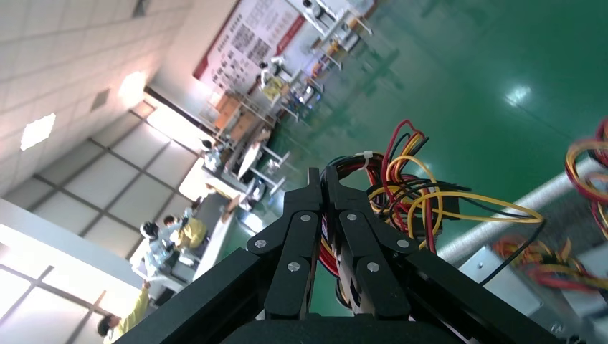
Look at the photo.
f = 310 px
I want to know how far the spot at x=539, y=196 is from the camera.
0.556 m
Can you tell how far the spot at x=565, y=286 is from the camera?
0.375 m
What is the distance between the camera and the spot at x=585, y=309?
0.354 m
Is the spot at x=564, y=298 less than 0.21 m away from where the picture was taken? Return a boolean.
False
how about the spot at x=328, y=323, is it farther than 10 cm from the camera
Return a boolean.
False
